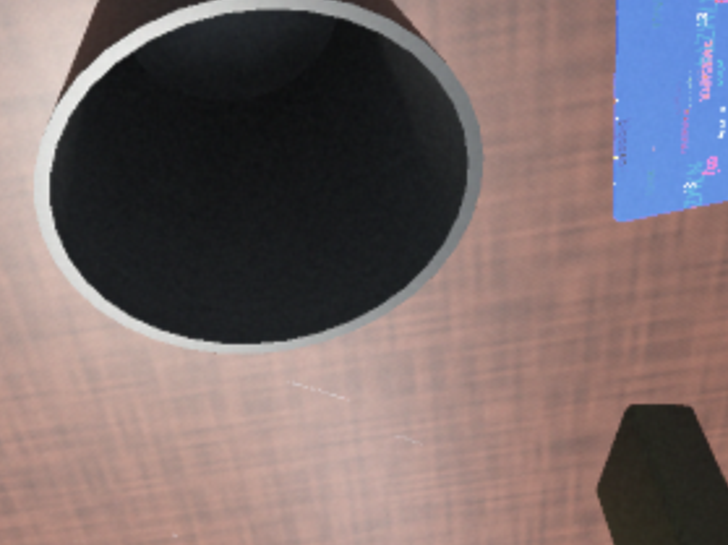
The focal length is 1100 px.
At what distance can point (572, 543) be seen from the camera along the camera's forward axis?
18.34 inches

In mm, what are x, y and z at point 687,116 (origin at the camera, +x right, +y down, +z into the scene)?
(90, -45, 329)

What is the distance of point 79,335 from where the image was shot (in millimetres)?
347

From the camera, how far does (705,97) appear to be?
32.5cm

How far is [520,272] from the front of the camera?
360 millimetres

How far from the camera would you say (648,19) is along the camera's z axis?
30.4 centimetres

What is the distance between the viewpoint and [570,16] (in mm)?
301

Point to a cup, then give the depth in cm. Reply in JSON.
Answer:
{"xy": [251, 134], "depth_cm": 28.6}

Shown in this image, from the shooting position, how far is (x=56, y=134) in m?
0.200

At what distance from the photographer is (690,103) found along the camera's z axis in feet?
1.068

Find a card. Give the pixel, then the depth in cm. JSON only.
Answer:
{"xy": [716, 71], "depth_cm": 32.0}
